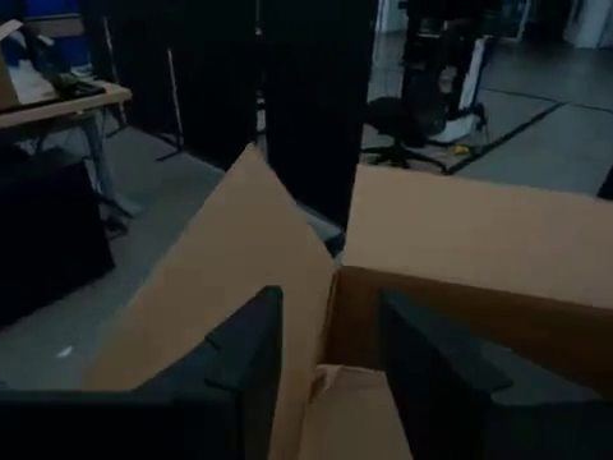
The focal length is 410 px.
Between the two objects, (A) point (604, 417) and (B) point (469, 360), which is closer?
(A) point (604, 417)

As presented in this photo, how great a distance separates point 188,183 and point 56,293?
1.209 m

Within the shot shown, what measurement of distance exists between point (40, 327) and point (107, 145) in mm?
2132

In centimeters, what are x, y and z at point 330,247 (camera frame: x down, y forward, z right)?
(9.2, 220.5, 12.1)

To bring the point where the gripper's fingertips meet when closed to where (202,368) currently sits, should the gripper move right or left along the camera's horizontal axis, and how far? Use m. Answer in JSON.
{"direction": "left", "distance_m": 0.022}

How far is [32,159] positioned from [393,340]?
214.7 cm

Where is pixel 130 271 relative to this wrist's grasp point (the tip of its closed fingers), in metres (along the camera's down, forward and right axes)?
(0.191, 1.950, -0.900)

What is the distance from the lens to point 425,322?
0.273 feet

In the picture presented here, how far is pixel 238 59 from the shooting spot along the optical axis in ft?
8.046

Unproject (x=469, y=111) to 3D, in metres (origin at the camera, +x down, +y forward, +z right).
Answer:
(-0.988, 3.517, 1.357)

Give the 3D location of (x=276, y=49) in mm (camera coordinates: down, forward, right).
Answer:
(-959, 2194, -163)

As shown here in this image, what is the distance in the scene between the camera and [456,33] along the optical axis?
272.6 cm

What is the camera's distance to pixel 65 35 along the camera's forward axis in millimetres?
3646

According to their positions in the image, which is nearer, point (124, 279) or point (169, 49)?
point (124, 279)

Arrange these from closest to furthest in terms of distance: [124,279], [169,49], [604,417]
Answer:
1. [604,417]
2. [124,279]
3. [169,49]

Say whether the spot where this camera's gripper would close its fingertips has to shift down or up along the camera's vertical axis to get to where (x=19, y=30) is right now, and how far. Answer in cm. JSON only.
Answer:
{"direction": "up", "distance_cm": 88.2}

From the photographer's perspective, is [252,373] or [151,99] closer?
[252,373]

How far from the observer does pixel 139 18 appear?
307.7cm

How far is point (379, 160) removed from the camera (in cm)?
294.8

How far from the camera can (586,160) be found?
322.0 cm

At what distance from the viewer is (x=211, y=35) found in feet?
8.368

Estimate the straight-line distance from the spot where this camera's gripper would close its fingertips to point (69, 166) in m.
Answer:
1.955

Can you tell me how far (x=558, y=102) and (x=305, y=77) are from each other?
340.2 centimetres

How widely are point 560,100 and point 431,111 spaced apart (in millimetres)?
2336

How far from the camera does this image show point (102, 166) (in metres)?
2.459

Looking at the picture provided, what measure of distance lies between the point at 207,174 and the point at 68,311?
1.459 m

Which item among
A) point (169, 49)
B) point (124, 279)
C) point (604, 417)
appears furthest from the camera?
point (169, 49)
